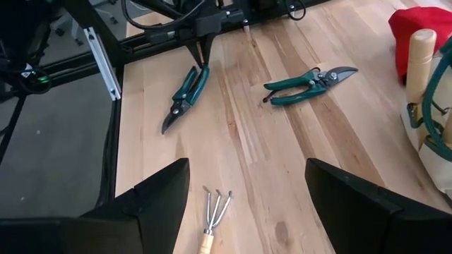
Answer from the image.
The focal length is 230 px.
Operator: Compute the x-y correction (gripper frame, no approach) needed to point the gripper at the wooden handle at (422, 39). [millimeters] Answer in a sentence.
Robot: Move 151 mm right and 58 mm up.
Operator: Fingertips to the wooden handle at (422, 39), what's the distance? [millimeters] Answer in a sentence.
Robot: The wooden handle at (422, 39) is 195 mm away.
